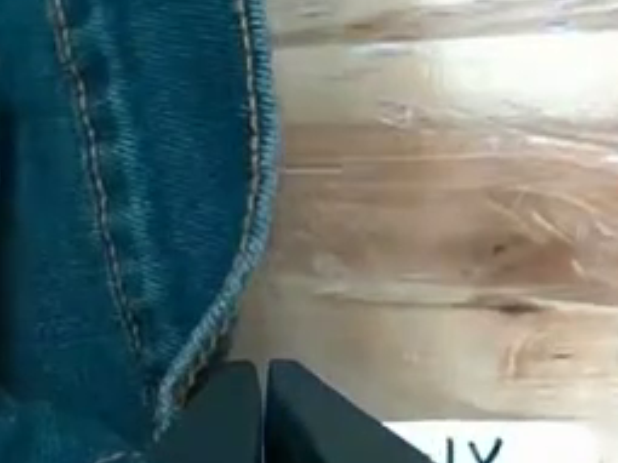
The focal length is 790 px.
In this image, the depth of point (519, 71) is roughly 13.8 cm.
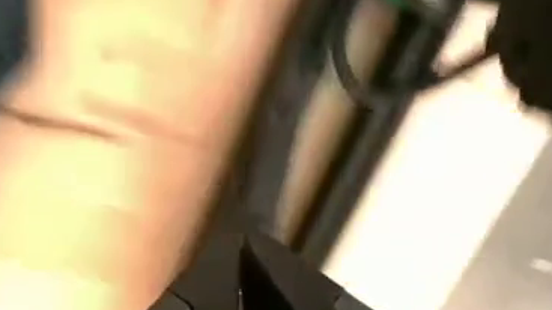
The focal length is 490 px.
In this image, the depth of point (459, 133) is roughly 30.2 cm.
